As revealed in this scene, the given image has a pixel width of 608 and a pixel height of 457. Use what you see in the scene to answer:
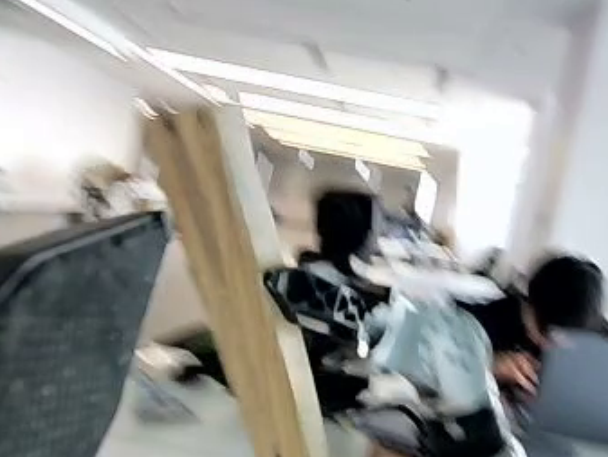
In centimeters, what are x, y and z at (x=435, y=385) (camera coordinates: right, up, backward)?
(9.4, -11.1, -38.4)

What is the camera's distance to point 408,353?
37.8cm

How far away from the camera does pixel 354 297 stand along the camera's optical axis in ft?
1.12

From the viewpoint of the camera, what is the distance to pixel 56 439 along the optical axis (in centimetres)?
7.1

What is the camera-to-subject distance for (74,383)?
0.244ft

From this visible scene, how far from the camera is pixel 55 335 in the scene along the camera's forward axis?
71mm

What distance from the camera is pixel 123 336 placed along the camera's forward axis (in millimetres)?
85

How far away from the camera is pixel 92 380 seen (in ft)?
0.25

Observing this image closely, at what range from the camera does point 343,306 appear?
1.102 feet

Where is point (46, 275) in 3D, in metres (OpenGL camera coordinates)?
(-0.030, -0.005, -0.069)

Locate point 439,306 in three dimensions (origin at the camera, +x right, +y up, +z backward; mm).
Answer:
(101, -58, -398)

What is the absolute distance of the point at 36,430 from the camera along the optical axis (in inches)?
2.67
